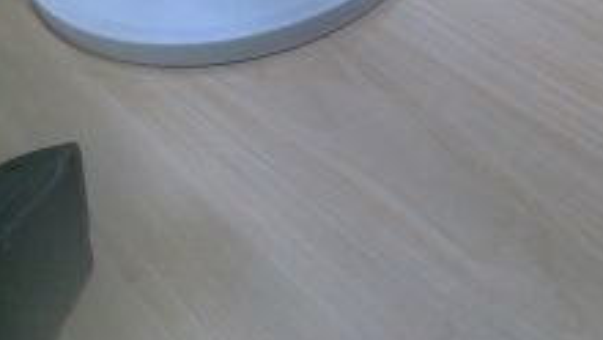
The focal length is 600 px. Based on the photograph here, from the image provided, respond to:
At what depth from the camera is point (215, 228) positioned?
0.202 m

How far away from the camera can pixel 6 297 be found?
0.069 meters

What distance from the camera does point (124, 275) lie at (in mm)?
196

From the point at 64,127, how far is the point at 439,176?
14.7 centimetres

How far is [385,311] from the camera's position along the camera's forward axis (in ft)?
0.593

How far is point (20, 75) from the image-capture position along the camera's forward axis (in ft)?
0.845

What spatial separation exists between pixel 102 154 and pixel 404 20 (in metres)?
0.136

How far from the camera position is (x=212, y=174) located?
0.709 ft

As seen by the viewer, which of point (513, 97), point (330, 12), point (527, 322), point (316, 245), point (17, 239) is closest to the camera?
point (17, 239)

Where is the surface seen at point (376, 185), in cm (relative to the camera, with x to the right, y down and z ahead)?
(2.6, 0.5, 20.6)

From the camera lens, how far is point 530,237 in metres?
0.190

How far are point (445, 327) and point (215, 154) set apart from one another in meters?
0.100

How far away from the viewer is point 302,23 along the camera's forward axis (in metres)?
0.243

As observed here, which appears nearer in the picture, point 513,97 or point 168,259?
point 168,259

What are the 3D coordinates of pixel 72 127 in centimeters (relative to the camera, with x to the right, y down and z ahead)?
(-9.1, -1.7, 23.6)

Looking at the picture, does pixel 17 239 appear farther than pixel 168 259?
No

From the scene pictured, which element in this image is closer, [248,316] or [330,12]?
[248,316]

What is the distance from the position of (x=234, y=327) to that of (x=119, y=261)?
0.046m

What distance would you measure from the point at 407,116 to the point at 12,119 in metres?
0.159

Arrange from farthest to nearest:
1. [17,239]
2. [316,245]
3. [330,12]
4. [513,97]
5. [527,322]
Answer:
1. [330,12]
2. [513,97]
3. [316,245]
4. [527,322]
5. [17,239]

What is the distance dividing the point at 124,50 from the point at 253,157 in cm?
8.0

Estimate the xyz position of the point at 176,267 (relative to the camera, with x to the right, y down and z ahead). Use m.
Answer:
(-0.040, 0.031, 0.196)

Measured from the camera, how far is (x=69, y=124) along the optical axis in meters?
0.237
